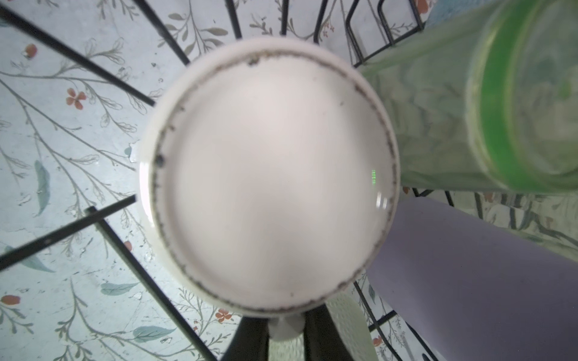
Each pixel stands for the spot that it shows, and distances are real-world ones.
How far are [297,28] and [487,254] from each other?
17.5cm

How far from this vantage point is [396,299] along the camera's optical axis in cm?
12.8

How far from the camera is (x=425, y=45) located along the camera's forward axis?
7.3cm

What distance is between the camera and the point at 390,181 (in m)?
0.062

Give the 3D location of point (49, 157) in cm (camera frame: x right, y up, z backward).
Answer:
(-16.0, 1.2, -13.6)

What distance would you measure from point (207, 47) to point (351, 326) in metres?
0.202

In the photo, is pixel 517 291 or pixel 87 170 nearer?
pixel 517 291

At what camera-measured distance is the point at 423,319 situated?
4.32 inches

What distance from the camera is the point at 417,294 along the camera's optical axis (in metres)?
0.113

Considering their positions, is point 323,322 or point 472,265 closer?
point 323,322

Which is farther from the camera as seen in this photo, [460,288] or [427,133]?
[460,288]

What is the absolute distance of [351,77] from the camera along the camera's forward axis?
0.056m

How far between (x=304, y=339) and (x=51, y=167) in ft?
0.619

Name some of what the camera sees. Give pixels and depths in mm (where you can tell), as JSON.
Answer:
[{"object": "lilac tumbler", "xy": [469, 275], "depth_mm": 96}, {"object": "green tumbler", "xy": [438, 124], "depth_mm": 67}, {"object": "white mug", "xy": [268, 174]}]

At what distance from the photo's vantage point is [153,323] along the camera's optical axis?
0.543 feet

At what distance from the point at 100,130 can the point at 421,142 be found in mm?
190

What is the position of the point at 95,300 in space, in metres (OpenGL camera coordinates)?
(-0.147, -0.090, -0.155)

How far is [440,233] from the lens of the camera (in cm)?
11.9
